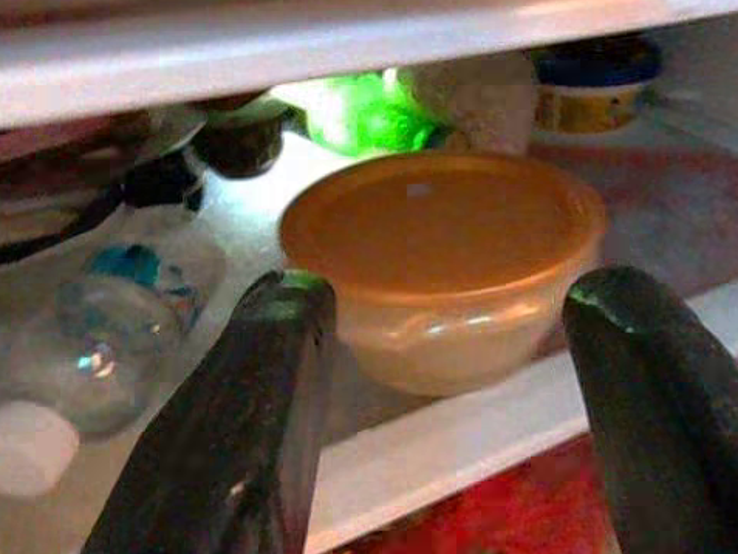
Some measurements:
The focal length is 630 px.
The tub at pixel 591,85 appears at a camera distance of 42.6 cm.
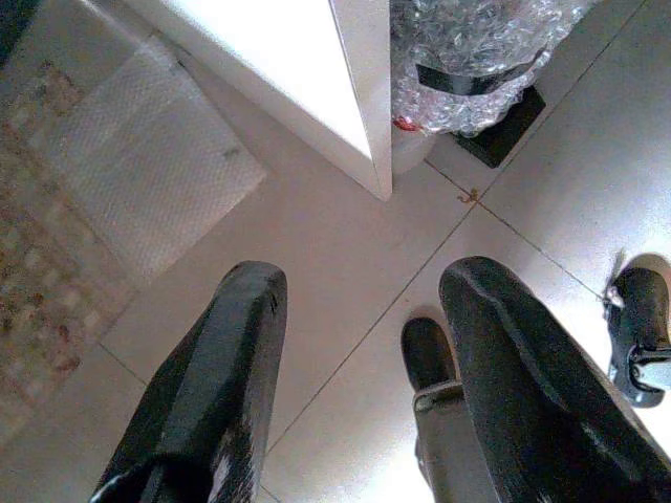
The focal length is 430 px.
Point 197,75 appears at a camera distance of 67.3 cm.
